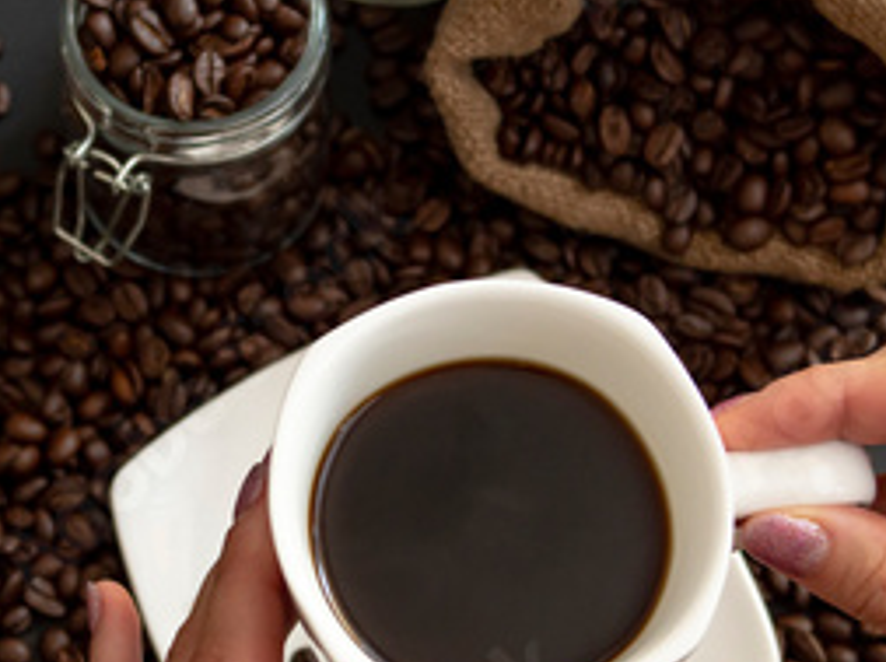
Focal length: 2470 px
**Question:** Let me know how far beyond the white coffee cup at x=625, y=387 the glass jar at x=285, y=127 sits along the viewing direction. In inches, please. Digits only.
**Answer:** 5

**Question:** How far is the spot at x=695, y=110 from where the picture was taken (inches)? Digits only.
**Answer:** 24

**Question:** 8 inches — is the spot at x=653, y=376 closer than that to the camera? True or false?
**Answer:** False

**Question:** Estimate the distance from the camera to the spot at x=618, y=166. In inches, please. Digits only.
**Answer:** 24

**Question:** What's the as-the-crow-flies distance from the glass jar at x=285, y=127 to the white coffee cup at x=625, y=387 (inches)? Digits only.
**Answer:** 6

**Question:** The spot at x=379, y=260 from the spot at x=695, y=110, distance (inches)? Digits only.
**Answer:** 4

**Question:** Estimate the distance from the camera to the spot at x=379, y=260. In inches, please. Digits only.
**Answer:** 25

